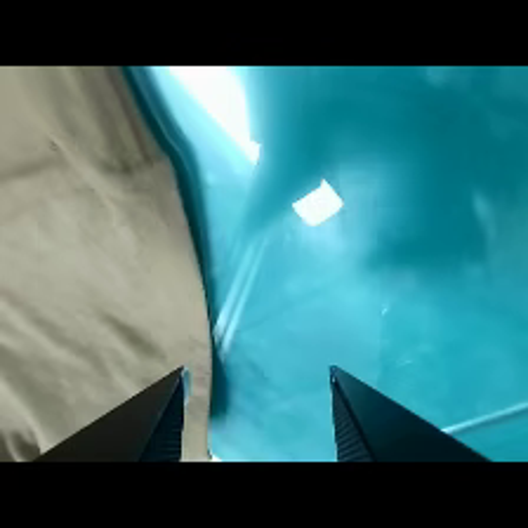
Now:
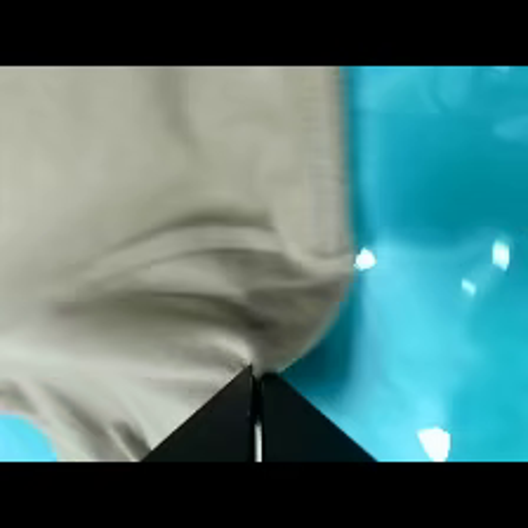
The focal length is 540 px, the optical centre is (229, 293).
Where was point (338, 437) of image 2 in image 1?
on the gripper
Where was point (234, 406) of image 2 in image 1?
on the gripper
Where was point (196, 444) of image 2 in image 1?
on the gripper
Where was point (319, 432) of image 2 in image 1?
on the gripper
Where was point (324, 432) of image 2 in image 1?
on the gripper
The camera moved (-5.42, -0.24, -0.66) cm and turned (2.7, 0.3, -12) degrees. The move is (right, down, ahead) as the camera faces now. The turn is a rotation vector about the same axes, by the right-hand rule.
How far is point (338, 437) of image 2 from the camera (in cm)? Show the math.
In image 1: it moves with the camera, so can't triangulate
Depth ≈ 11.5 cm
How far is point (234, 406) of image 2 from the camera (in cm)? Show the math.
In image 1: it moves with the camera, so can't triangulate
Depth ≈ 13.3 cm
